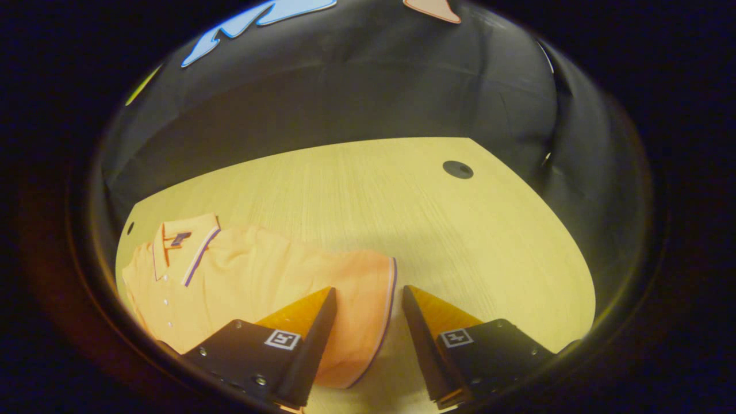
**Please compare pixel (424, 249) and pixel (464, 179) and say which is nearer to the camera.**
Pixel (424, 249).

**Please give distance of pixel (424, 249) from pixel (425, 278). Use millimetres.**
About 33 mm.

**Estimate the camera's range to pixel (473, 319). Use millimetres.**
About 79 mm.

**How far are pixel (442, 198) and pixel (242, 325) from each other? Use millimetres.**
About 241 mm.

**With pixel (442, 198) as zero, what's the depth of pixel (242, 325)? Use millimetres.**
About -161 mm.

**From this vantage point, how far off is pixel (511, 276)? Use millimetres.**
About 139 mm.

